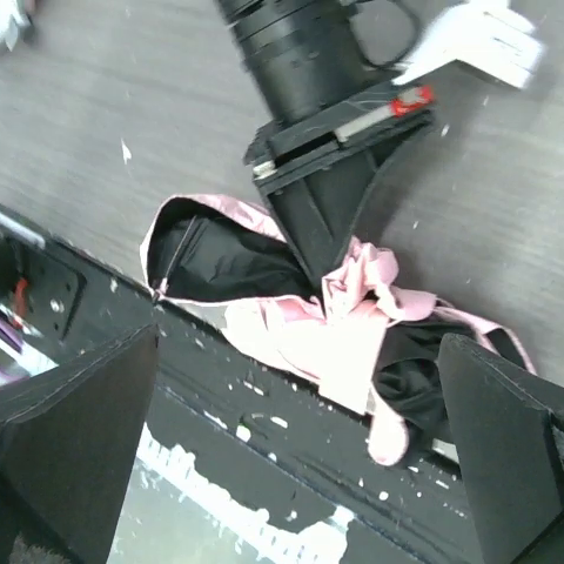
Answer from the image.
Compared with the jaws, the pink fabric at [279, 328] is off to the left.
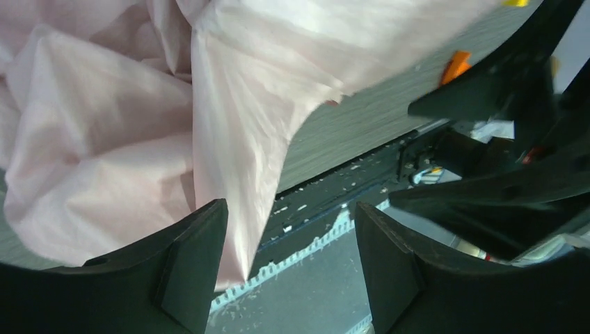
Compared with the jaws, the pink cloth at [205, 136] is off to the left.
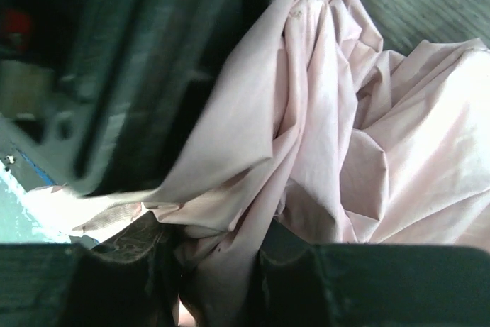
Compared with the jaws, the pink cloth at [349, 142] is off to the right.
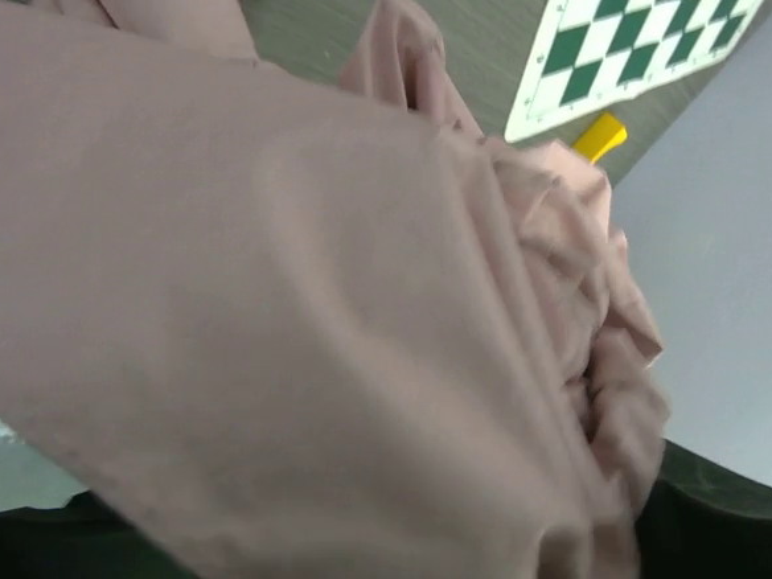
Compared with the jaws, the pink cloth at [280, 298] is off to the left.
